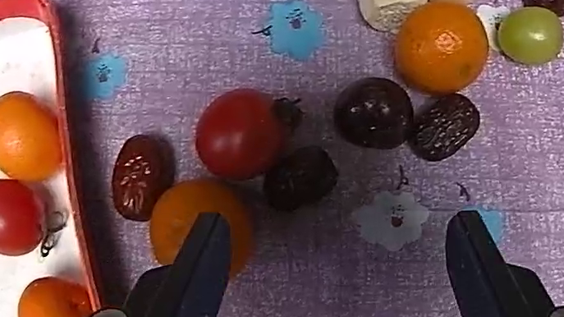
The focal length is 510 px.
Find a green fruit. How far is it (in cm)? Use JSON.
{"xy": [529, 31], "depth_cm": 18.9}
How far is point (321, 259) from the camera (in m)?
0.178
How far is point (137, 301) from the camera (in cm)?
8.3
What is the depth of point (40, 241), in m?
0.164
